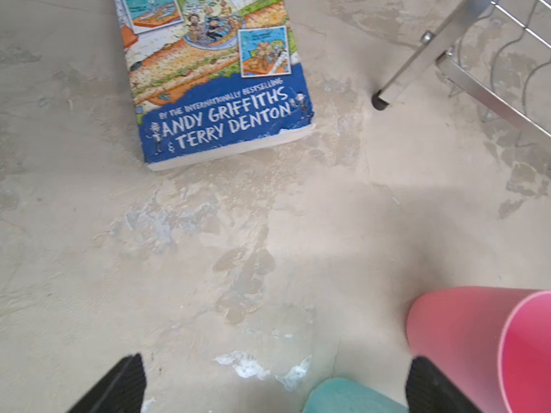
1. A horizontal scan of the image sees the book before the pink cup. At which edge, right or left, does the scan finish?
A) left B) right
B
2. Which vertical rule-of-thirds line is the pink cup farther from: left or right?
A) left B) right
A
